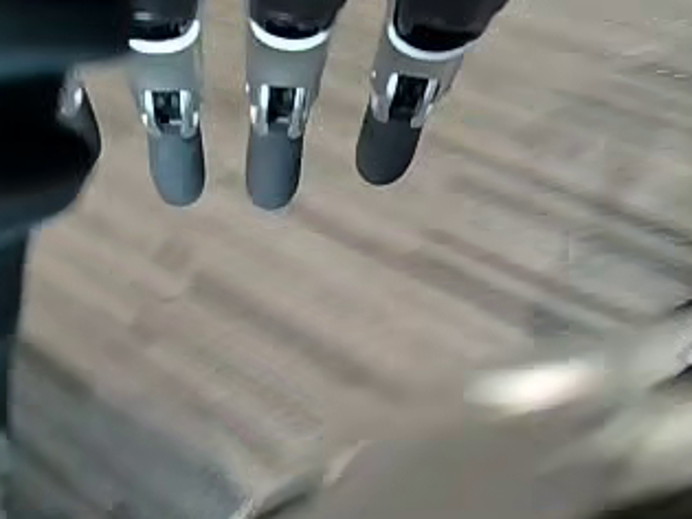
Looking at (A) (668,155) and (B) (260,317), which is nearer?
(A) (668,155)

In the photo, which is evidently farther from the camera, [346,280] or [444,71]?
[346,280]

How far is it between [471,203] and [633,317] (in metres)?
0.164

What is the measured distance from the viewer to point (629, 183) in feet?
1.939

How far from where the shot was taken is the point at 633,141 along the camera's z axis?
59.3cm

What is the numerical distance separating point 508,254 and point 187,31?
524 millimetres

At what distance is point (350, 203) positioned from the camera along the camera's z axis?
682mm

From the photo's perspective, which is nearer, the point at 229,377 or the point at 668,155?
the point at 668,155

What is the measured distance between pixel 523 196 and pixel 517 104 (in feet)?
0.261

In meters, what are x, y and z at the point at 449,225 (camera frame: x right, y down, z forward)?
(0.091, -0.029, 0.643)

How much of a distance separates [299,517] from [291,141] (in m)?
0.086

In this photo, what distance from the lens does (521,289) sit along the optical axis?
613 millimetres

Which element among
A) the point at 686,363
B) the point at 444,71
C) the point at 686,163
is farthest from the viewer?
the point at 686,163

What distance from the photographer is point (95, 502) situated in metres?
0.784

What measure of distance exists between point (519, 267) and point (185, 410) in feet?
1.291

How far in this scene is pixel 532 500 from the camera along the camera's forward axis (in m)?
0.125

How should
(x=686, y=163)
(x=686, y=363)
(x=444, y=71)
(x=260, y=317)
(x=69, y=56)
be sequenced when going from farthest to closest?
(x=260, y=317) → (x=686, y=163) → (x=686, y=363) → (x=444, y=71) → (x=69, y=56)

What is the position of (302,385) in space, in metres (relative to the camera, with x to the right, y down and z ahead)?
(-0.045, 0.132, 0.687)

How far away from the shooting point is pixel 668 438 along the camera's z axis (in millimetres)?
146

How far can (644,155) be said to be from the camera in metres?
0.589

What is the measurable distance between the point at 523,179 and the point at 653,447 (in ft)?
1.633

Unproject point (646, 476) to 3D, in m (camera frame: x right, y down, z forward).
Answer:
(0.057, 0.042, 0.135)

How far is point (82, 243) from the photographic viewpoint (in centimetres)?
82.1
